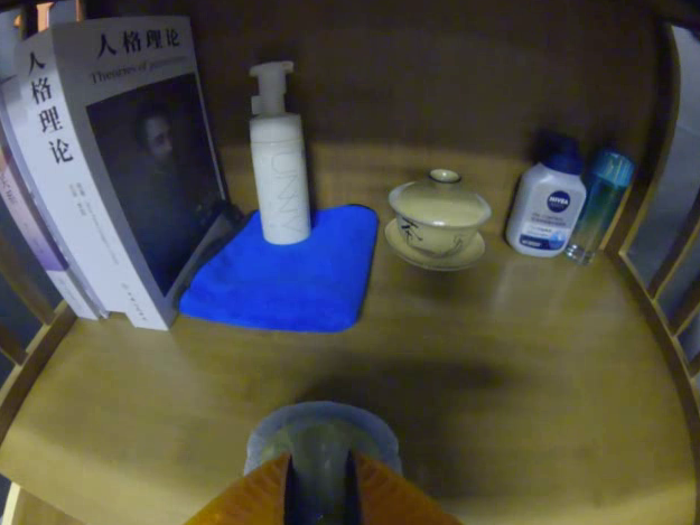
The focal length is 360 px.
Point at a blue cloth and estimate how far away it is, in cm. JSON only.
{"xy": [268, 287], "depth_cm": 25.5}
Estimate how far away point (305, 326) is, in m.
0.246
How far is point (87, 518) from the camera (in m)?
0.144
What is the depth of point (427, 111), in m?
0.246
